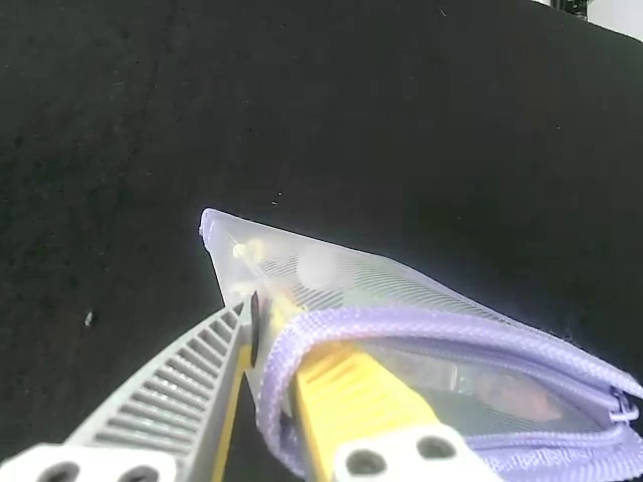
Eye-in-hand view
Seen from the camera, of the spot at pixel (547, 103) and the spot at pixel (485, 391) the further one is the spot at pixel (547, 103).
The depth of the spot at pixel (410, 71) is 0.349 m.
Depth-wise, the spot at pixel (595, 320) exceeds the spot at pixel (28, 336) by 0.071 m.
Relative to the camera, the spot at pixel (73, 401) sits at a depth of 0.272 m.
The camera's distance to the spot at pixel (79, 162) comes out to 0.297 m.
